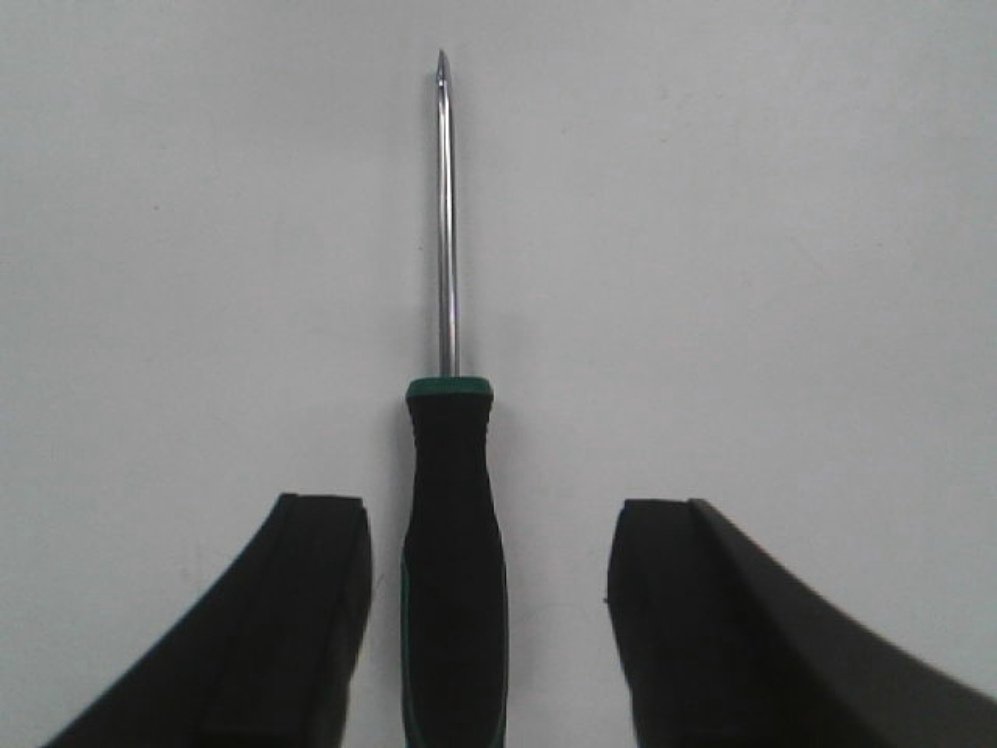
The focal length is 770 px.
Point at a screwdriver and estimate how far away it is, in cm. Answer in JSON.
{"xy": [455, 606], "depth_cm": 20.7}
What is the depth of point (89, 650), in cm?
22.4
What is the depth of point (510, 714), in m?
0.23
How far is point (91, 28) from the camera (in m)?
0.24
